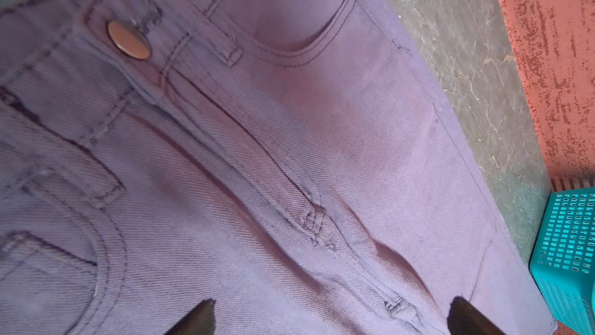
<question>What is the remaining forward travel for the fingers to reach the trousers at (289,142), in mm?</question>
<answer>108</answer>
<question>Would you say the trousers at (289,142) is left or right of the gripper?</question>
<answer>left</answer>
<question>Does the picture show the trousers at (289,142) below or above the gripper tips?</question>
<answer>above</answer>
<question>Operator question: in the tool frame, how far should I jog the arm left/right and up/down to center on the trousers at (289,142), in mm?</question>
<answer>left: 33 and up: 29</answer>
